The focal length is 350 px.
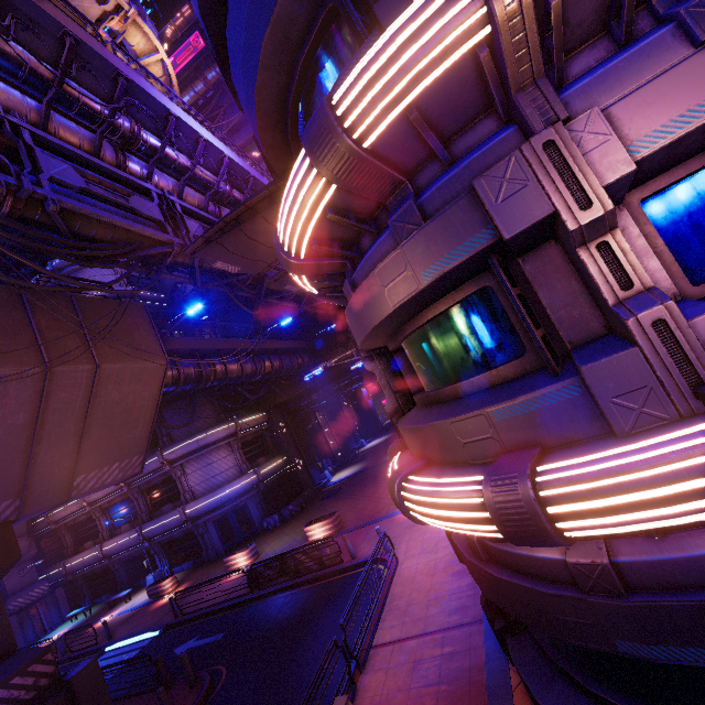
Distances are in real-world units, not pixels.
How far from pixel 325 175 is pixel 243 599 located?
19331 mm

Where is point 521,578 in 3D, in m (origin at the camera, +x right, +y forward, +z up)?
(2.30, 4.79, -3.08)

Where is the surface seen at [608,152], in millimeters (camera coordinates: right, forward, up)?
(2517, 3465, 1965)

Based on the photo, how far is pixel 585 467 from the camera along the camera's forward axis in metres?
3.23

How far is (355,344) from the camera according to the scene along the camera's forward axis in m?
8.38

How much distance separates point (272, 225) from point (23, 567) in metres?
38.7

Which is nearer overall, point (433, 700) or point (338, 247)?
point (338, 247)

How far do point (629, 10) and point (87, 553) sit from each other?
42.1 m

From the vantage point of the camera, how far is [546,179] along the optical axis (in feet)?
11.5

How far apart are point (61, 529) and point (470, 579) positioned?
38075 millimetres

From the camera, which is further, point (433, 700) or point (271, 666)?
point (271, 666)

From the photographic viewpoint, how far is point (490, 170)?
12.2 ft

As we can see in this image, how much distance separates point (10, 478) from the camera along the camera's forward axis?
10242mm

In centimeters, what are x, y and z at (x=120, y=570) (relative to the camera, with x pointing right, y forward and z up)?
(-1970, 2995, -1849)

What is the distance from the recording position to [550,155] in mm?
3518

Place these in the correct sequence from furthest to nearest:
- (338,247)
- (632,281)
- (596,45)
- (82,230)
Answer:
(82,230) → (338,247) → (596,45) → (632,281)

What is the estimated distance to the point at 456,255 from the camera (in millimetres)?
4156

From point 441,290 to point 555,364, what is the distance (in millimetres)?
1643

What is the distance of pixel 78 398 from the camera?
11.4 m

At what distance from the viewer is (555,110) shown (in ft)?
11.4

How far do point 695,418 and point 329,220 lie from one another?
4663mm

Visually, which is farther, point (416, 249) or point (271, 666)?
point (271, 666)

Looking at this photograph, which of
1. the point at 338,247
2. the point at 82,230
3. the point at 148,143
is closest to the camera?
the point at 338,247
